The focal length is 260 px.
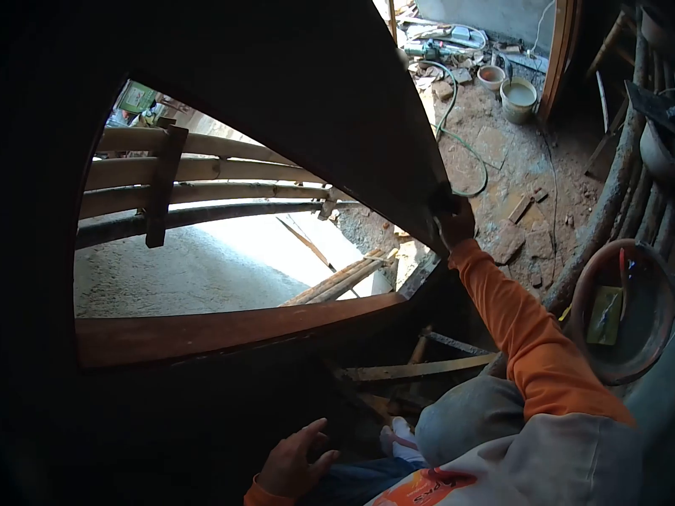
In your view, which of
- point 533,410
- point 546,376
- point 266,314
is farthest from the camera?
point 266,314

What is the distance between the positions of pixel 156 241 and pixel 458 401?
625 millimetres

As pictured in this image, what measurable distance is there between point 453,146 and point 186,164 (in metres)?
2.136

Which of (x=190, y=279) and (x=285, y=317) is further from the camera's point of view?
(x=190, y=279)

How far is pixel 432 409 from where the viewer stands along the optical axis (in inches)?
9.08

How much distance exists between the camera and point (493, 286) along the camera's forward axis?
353 mm

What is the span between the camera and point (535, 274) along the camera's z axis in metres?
1.564

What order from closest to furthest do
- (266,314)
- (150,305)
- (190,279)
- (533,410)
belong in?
(533,410) < (266,314) < (150,305) < (190,279)

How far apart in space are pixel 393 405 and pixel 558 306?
554 millimetres

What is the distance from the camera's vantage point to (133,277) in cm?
80.3

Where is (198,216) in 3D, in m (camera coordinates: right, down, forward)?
(-0.374, -0.100, 0.619)

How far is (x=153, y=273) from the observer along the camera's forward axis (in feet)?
2.959

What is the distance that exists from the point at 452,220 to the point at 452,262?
8.1 cm

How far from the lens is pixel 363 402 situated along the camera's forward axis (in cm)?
65.5

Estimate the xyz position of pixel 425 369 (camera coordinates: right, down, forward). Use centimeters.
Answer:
(29.5, 40.2, 78.9)

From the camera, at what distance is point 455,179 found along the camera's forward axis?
1967 millimetres

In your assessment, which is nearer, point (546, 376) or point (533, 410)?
point (533, 410)

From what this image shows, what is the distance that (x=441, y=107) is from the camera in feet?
6.820

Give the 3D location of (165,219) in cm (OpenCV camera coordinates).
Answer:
(-38.3, -7.5, 47.7)

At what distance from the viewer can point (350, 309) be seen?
2.944 feet

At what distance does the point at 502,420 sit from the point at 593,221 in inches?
19.89

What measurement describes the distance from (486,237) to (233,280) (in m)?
1.817
